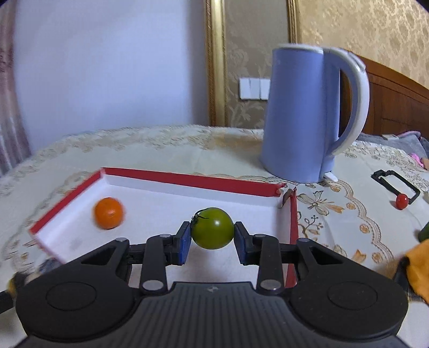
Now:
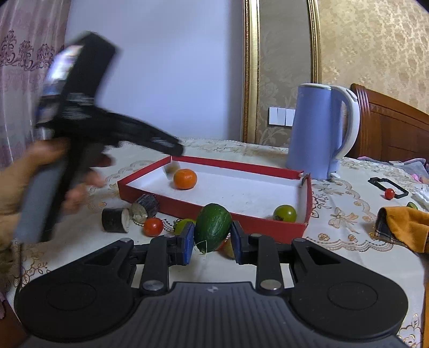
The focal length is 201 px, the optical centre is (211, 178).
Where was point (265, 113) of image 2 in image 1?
[235, 85]
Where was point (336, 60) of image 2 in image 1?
[318, 22]
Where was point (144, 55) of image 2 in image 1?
[93, 37]
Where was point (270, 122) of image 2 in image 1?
[242, 96]
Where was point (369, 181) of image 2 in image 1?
[372, 176]
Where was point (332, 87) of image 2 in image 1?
[325, 50]
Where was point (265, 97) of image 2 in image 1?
[233, 67]
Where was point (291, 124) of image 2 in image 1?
[267, 99]
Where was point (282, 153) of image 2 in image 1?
[256, 139]
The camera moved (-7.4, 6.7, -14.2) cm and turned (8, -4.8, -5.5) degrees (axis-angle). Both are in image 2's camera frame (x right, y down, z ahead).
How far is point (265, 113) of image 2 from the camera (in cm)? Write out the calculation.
Same point in image 1: (235, 85)
Lens distortion: too large to triangulate
Estimated depth ~ 94.6 cm
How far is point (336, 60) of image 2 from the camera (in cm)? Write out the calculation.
Same point in image 1: (318, 22)
Lens distortion: too large to triangulate
Estimated depth ~ 82.8 cm
